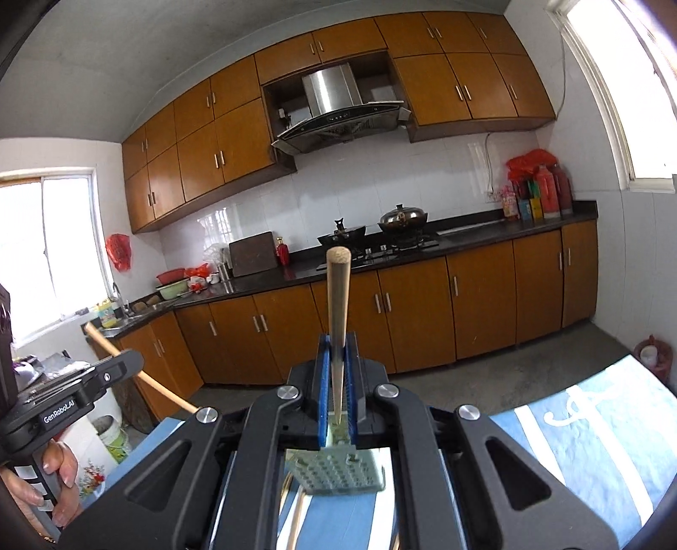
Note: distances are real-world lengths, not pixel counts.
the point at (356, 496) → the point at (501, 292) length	1.35 metres
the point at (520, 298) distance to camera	1.26 metres
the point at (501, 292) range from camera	1.28 metres
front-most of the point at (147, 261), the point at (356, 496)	the point at (356, 496)
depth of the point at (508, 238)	1.20 metres
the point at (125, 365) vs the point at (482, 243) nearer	the point at (125, 365)
